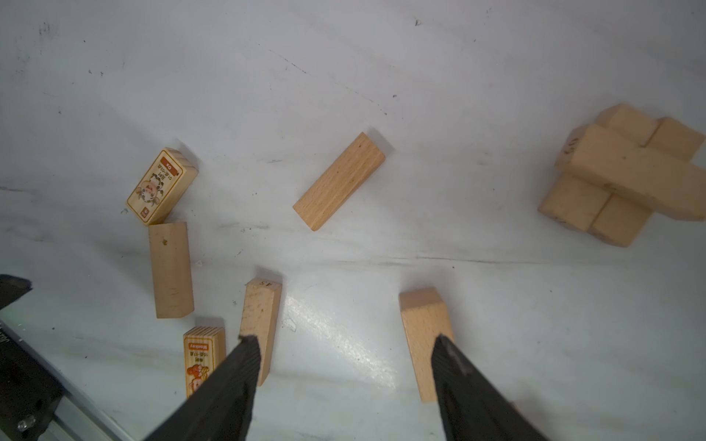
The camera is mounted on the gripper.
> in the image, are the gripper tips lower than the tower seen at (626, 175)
Yes.
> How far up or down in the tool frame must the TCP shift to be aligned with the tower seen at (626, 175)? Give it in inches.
Up by 1.6 in.
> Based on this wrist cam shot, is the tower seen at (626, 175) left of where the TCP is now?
No.
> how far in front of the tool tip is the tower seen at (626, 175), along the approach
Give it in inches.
2.8 in.
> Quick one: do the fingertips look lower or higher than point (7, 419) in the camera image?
Higher.
